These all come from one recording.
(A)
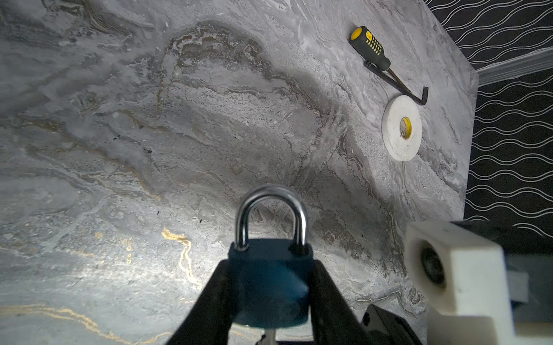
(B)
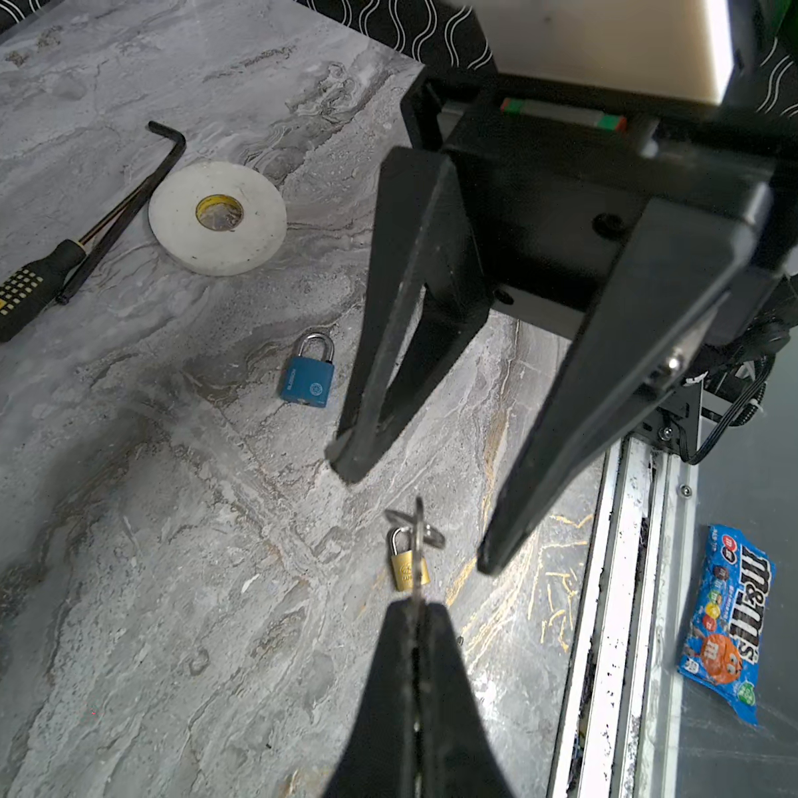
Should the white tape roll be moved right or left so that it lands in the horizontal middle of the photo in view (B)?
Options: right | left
right
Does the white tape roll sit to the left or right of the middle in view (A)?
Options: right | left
right
